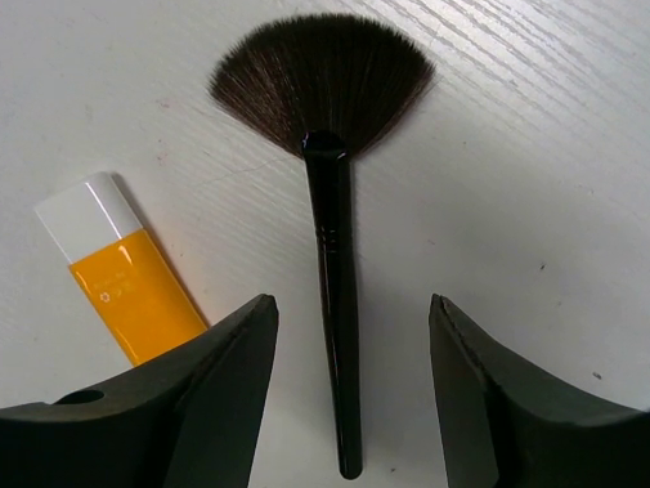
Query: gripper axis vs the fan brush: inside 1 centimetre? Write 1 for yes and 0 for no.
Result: 0
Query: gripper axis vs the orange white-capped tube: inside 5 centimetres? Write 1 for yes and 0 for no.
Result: 0
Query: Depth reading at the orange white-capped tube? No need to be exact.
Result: Roughly 20 centimetres.
